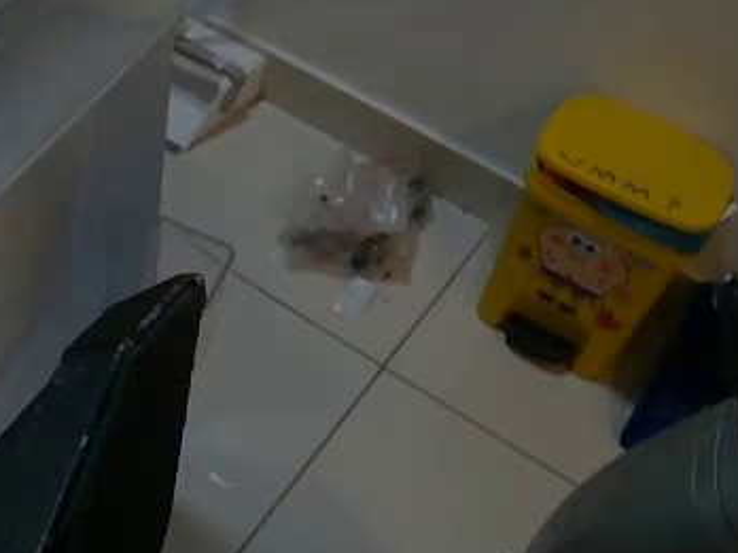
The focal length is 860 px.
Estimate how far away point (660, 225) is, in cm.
95.5
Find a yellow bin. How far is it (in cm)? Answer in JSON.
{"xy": [628, 191], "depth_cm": 95.5}
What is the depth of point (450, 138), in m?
1.256
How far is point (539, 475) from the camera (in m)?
1.005
